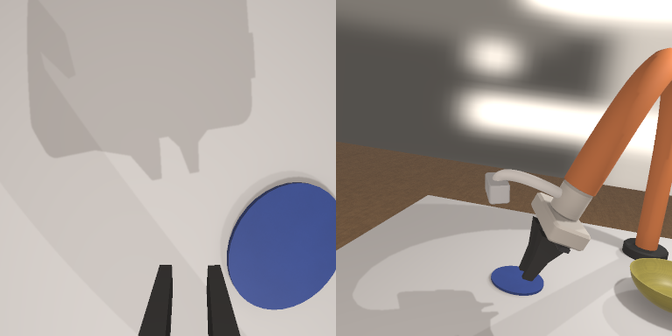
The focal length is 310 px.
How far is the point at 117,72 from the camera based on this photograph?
15.9 centimetres

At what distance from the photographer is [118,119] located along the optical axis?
0.162 metres

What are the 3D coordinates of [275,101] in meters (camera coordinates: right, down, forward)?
(0.062, -0.039, 0.171)

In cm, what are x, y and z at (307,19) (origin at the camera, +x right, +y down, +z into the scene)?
(8.8, -9.5, 16.8)

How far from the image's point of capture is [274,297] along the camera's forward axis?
0.182m

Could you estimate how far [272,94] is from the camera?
0.171 meters

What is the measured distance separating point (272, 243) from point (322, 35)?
136 millimetres

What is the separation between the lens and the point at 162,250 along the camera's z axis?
17.3 cm

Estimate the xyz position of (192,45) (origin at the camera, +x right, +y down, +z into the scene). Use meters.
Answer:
(0.013, -0.068, 0.162)

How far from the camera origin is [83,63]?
156mm

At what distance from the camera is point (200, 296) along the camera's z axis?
17.9 cm

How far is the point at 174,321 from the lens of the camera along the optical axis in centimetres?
17.9

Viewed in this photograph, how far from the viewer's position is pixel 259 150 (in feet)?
0.569
